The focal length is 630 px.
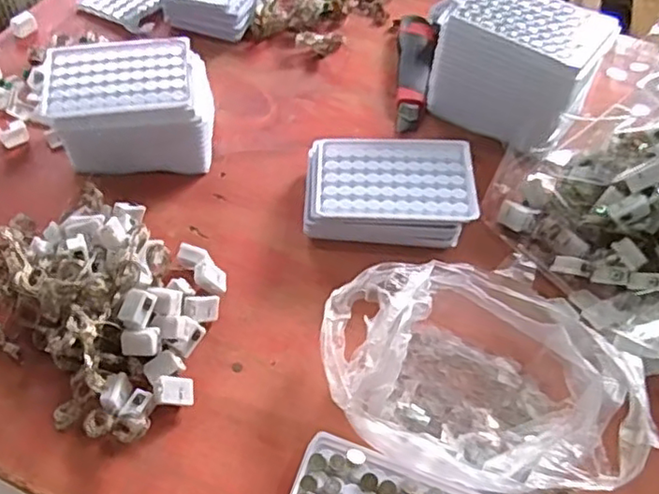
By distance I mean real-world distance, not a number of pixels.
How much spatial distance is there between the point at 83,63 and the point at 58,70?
0.077ft

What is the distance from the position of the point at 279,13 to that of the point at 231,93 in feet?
0.40

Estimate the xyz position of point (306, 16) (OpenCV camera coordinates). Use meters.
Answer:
(-0.030, -0.255, 0.746)

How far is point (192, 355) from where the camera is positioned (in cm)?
46.2

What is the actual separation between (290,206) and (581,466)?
31.3 centimetres

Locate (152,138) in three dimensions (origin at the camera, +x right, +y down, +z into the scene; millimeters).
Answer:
(-160, -96, 565)

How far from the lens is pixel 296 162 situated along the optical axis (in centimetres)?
61.1

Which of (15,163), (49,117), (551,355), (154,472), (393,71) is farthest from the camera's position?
(393,71)

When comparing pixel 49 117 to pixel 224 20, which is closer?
pixel 49 117

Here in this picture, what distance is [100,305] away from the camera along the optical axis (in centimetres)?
44.9

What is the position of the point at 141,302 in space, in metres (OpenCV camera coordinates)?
(-0.134, 0.040, 0.436)

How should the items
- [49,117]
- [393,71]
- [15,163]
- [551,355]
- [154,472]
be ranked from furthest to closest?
[393,71], [15,163], [49,117], [551,355], [154,472]

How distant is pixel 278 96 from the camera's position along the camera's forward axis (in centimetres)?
68.1

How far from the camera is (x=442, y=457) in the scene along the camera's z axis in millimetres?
401

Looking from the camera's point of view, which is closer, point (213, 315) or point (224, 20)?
point (213, 315)

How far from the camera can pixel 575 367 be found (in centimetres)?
45.3

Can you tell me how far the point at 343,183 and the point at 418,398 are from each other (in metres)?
0.19

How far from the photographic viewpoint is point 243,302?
19.89 inches

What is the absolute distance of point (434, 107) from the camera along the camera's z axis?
0.66 metres

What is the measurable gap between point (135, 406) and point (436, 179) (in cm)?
31.0

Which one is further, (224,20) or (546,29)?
(224,20)

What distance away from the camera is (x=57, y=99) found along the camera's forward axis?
21.30 inches

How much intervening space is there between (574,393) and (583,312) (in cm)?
8.6
